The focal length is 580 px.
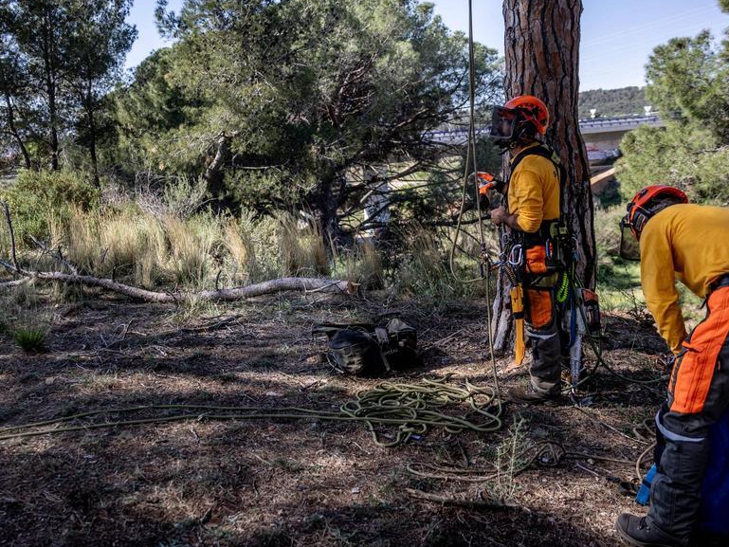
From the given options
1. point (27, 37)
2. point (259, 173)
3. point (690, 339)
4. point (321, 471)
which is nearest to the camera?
point (690, 339)

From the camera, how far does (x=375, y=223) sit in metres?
11.2

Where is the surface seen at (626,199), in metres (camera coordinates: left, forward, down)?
(-7.91, 18.42, -2.31)

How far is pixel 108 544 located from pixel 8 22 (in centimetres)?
1839

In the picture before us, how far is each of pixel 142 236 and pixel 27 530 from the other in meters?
6.13

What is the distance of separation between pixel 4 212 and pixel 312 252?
5372mm

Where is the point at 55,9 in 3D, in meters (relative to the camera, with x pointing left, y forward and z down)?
(9.27, 15.93, -7.91)

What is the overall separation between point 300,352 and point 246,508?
227 cm

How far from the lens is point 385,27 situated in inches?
539

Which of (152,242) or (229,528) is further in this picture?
(152,242)

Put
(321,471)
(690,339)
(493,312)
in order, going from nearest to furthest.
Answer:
(690,339), (321,471), (493,312)

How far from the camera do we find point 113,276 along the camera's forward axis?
7.28m

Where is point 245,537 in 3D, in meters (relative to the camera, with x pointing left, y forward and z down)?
(0.48, 2.34, 1.05)

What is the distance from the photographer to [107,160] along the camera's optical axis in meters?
17.9

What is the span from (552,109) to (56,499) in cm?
378

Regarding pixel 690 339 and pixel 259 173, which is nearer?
pixel 690 339

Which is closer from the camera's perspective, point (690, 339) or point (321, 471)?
point (690, 339)

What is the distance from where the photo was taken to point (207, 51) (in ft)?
39.4

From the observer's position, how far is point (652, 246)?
252 cm

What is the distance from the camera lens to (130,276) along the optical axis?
23.8ft

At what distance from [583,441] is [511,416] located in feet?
1.34

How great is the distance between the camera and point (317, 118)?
12800 millimetres

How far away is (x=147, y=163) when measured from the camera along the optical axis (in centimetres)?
1311
